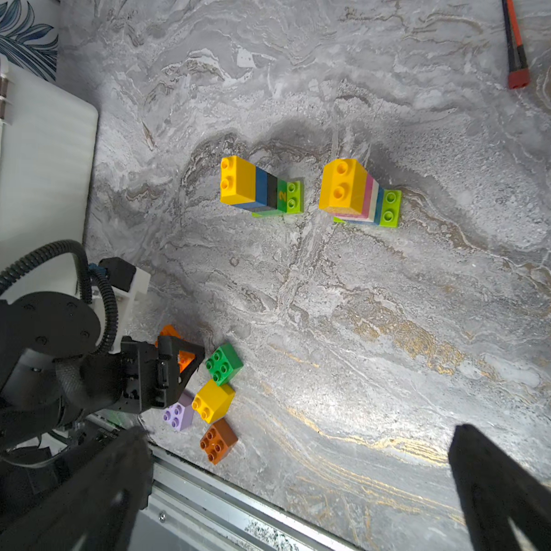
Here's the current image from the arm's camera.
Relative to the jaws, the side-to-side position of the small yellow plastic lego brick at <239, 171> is 5.8 cm to the left.
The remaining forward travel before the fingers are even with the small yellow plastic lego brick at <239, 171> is 21.1 cm.
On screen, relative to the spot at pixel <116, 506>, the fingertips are higher.
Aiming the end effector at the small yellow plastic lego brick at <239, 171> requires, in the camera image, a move up.
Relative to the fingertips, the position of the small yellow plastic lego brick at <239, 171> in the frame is higher.
